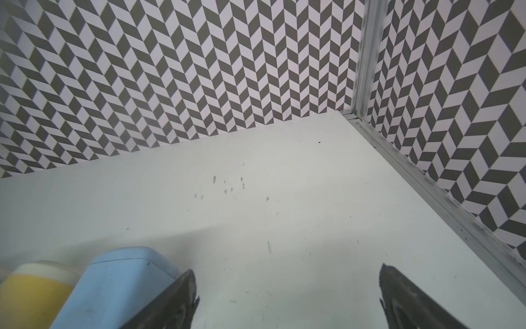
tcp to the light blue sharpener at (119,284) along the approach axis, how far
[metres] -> 0.027 m.
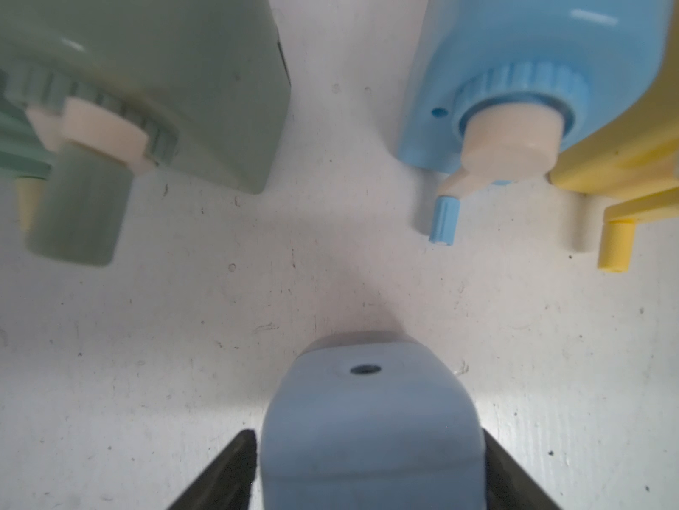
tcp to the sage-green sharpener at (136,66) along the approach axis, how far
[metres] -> 0.010 m.
